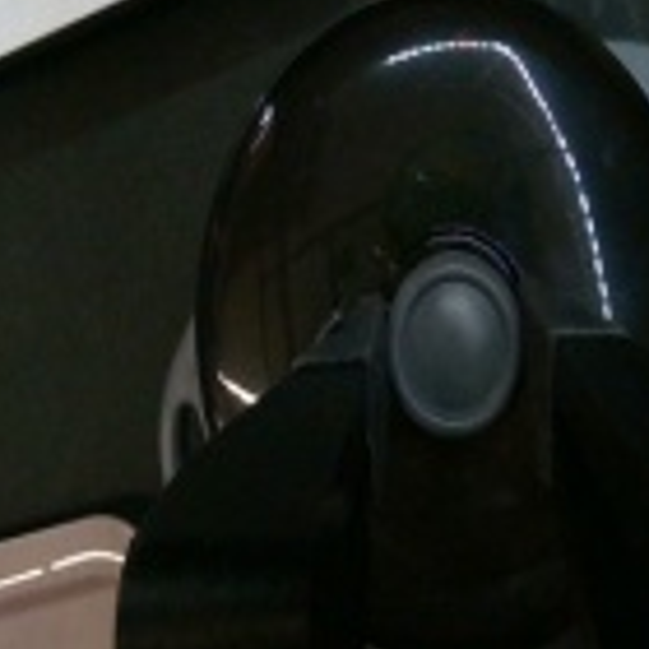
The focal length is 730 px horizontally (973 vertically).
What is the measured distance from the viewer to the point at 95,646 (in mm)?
246

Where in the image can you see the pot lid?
(470,229)

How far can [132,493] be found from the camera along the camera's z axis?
24.1cm

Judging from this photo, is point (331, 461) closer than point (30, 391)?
Yes

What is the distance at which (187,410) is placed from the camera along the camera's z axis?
0.769 feet

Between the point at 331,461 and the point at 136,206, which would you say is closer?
the point at 331,461

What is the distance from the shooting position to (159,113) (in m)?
0.228

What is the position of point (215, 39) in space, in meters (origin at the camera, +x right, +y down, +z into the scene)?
(-0.033, -0.066, 0.224)

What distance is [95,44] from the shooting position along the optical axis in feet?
0.751

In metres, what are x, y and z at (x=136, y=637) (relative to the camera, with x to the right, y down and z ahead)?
(-0.018, 0.023, 0.075)

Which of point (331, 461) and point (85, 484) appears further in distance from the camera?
point (85, 484)

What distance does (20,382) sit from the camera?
0.793 ft

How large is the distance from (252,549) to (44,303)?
182 millimetres

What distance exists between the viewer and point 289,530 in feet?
0.258

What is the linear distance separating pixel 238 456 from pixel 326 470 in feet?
0.037

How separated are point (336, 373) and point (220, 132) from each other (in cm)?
13.0

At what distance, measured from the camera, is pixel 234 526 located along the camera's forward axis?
8.0cm

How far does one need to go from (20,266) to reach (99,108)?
0.045m
